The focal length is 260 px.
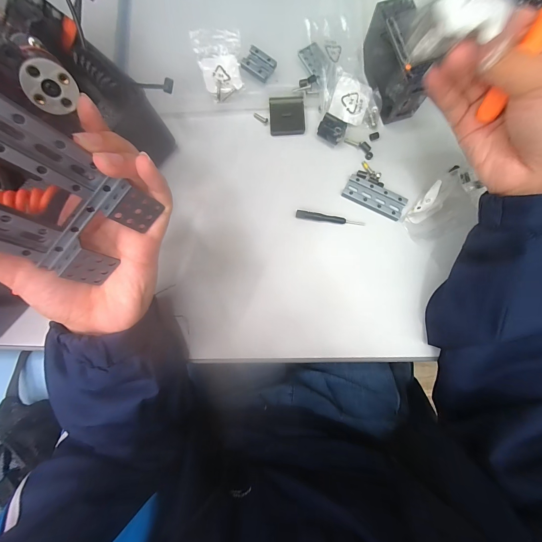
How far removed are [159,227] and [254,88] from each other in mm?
211

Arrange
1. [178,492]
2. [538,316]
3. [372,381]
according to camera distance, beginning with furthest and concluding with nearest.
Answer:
[372,381] → [178,492] → [538,316]

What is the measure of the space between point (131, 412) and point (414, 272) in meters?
0.286

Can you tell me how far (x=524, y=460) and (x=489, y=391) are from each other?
0.047 meters

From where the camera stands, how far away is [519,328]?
0.193 meters

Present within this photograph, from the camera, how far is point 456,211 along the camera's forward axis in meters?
0.271

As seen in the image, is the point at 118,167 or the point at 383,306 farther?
the point at 383,306

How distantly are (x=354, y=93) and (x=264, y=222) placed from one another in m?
0.164

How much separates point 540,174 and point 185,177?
0.973 feet

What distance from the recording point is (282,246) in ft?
0.902

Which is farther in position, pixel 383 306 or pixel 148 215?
pixel 383 306

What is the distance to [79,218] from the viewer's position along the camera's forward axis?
15.3 centimetres

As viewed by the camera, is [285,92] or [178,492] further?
[285,92]

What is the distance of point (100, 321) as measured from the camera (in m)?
0.177

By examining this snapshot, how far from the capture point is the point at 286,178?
0.285 metres

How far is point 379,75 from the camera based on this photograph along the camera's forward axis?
28.5 cm

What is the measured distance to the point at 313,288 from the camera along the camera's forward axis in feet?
0.903

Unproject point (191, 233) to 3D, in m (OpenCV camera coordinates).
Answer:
(-0.085, -0.040, 0.278)

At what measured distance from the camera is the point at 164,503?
0.665ft

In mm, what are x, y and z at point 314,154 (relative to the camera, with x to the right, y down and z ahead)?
(48, -129, 287)

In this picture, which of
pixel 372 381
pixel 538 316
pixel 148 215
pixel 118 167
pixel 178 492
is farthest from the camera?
pixel 372 381

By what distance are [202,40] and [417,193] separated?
0.280 meters

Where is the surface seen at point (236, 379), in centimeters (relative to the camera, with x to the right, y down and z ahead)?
(-5.3, 16.8, 40.6)
